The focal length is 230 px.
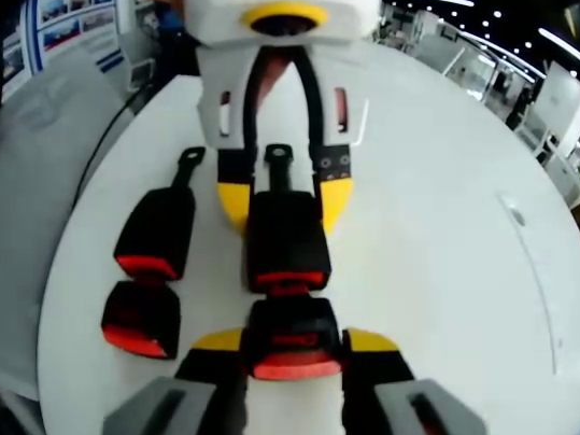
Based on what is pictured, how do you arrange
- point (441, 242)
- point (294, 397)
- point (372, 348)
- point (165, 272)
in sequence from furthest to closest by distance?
point (441, 242) → point (165, 272) → point (294, 397) → point (372, 348)

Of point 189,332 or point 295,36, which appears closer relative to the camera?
point 295,36

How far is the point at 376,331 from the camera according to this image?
0.131 meters

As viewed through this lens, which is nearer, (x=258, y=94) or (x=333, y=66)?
(x=333, y=66)

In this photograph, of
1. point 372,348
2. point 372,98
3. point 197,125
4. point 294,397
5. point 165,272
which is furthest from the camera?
point 372,98

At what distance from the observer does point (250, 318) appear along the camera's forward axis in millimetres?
119

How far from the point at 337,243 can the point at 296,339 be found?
0.086 m

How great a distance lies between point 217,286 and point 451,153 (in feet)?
1.211

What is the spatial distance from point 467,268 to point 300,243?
0.551 feet

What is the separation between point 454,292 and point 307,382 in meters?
0.141

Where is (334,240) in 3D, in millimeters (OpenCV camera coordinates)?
(34, 18, 172)

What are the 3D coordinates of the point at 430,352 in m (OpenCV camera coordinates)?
(0.104, 0.095, 0.120)

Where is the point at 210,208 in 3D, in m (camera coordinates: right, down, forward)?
(-0.067, -0.008, 0.184)

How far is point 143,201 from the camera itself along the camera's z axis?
0.495 ft

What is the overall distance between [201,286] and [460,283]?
212 millimetres

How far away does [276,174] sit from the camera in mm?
199

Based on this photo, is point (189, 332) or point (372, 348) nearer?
point (372, 348)

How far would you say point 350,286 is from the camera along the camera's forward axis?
150 mm

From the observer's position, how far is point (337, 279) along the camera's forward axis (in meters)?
0.153

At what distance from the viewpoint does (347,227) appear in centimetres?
18.1

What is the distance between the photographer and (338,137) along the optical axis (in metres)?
0.121

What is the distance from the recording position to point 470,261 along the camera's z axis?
16.8cm

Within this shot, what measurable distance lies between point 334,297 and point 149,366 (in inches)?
5.36
